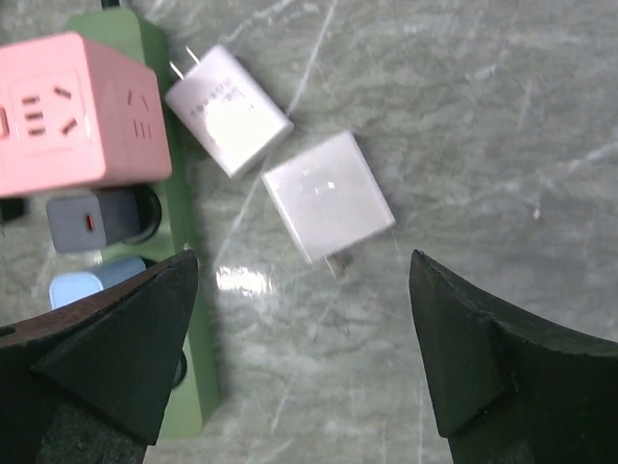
Input: If this photo were printed on thin paper and held up to a light, would the charger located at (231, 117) look to the right or left of the green power strip when seen from the front?
Output: right
Input: Suppose a hand passes sideways just in front of the lens, blocking the charger later than the green power strip. From which side, right or left, did it enter?
Output: left
